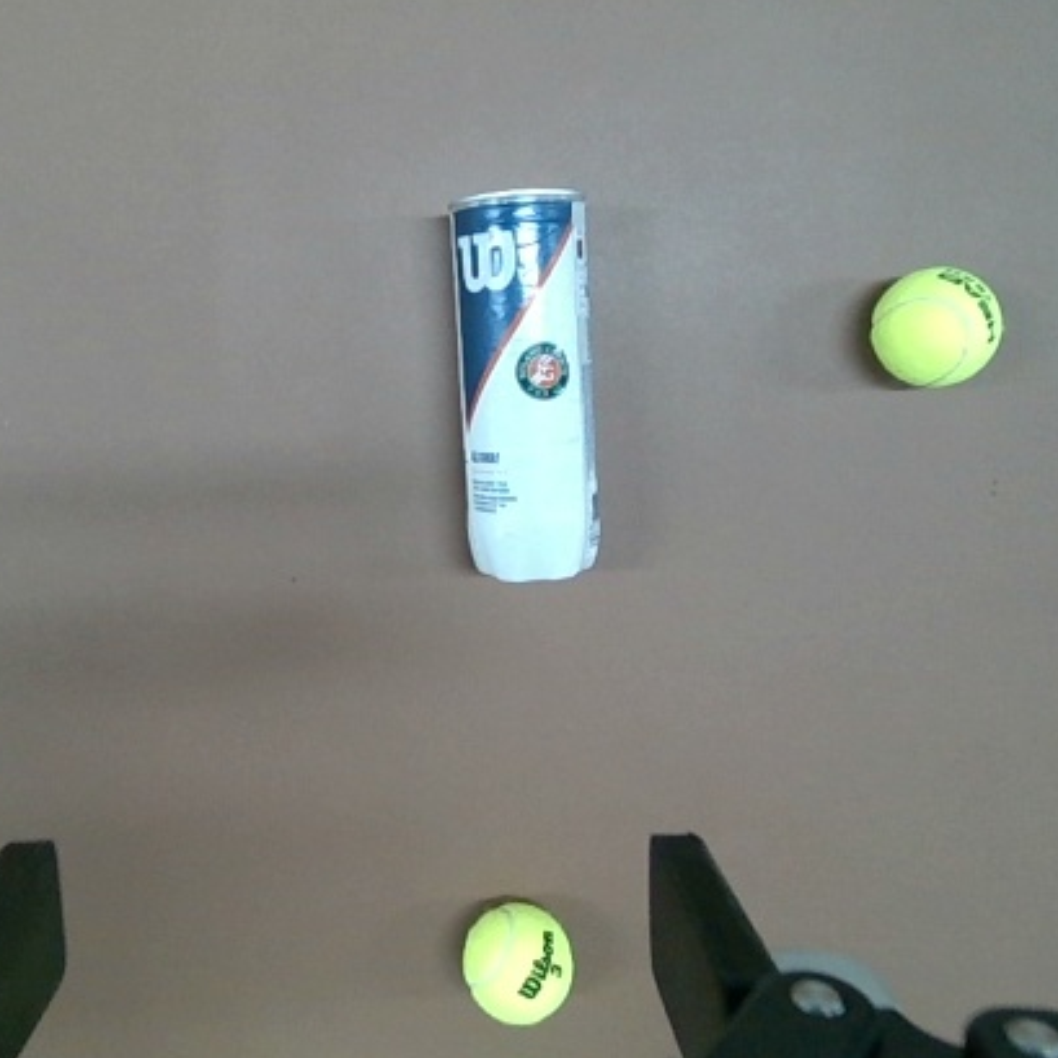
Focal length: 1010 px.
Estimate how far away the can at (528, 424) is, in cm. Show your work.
Actual span ≈ 20.5 cm
Edges: (516, 190), (536, 577)
Span in pixels = √((536 - 516)² + (577 - 190)²) = 388 px
Depth = focal length · actual span / span in pixels = 1010 · 20.5 / 388 = 53.4 cm
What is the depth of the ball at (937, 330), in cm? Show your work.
Actual span ≈ 6.5 cm
Edges: (937, 267), (937, 386)
Span in pixels = 386 - 267 = 119 px
Depth = focal length · actual span / span in pixels = 1010 · 6.5 / 119 = 55.2 cm
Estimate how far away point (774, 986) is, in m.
0.105
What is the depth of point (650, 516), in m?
0.611
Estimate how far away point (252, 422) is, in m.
0.602
